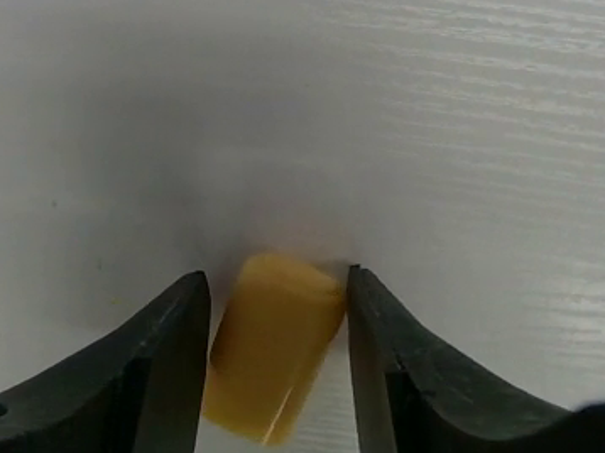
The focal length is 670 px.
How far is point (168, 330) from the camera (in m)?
0.109
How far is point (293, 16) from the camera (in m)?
0.131
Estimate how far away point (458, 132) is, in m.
0.137
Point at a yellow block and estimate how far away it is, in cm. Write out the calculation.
Position in the image: (288, 306)
Endpoints: (236, 432), (304, 262)
Size in the image = √((304 - 236)² + (432 - 262)²) = 183 px
True size ≈ 3.9 cm
Distance from the camera = focal length · true size / size in the image = 670 · 3.9 / 183 = 14.3 cm
